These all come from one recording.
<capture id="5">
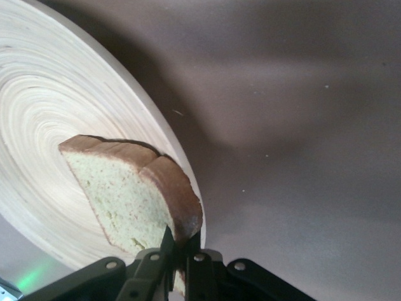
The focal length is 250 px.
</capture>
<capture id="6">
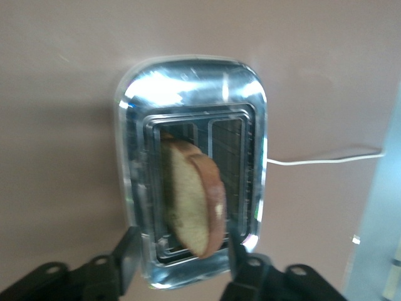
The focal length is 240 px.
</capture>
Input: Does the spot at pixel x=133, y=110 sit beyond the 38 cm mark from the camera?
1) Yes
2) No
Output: 2
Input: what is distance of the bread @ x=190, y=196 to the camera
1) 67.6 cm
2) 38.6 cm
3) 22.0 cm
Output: 3
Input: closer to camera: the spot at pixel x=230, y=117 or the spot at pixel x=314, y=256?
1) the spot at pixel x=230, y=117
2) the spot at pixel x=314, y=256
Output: 1
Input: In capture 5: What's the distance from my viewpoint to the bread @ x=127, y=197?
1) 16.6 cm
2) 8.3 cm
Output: 1
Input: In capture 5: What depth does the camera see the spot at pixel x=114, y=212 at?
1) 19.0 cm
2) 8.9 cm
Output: 1
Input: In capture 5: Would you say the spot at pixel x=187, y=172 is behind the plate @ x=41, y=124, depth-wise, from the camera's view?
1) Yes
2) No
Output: 2
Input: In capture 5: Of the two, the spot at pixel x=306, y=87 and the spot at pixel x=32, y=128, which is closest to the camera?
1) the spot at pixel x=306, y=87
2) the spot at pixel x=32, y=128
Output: 1
